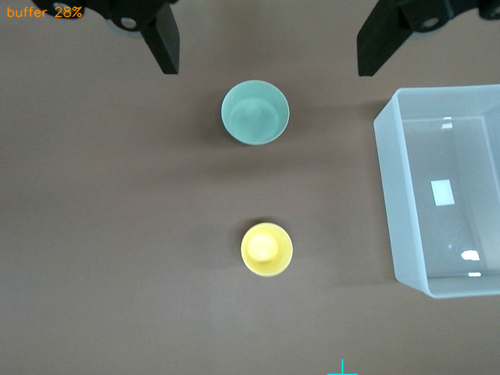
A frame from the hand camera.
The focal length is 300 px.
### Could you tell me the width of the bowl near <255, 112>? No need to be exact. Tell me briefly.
Edge to edge, the bowl near <255, 112> spans 5 inches.

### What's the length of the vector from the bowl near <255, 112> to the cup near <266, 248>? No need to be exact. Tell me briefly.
The bowl near <255, 112> and the cup near <266, 248> are 10 inches apart.

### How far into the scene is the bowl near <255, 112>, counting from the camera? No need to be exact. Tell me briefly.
From where the picture was taken, the bowl near <255, 112> is about 23 inches away.

